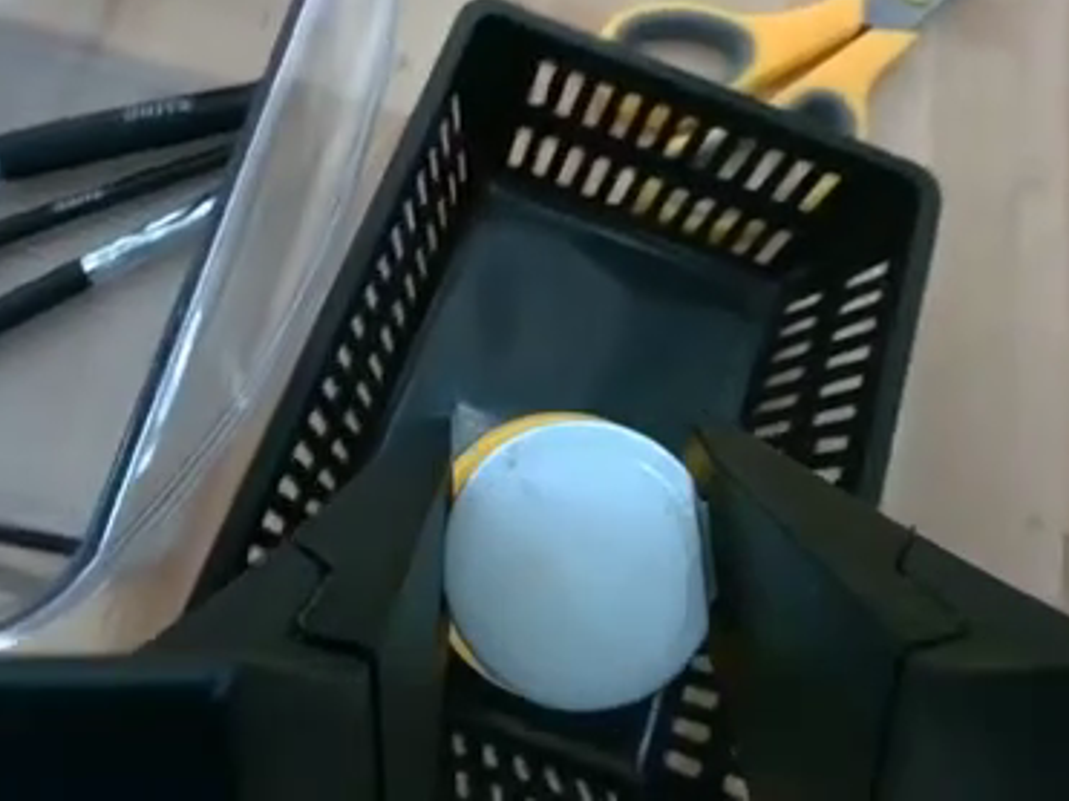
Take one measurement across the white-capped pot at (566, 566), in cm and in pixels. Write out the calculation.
True span ~ 2.7 cm
Edge pixels: (567, 709), (589, 416)
Apparent span = sqrt((589 - 567)**2 + (709 - 416)**2) = 294 px
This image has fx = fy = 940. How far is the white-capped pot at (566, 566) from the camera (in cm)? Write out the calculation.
Distance from the camera = focal length * true span / apparent span = 940 * 2.7 / 294 = 8.6 cm
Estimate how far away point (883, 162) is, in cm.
20.2
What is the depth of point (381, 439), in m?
0.224
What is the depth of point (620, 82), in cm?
20.7
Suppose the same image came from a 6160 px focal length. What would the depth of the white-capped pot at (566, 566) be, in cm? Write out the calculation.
Distance from the camera = focal length * true span / apparent span = 6160 * 2.7 / 294 = 56.6 cm
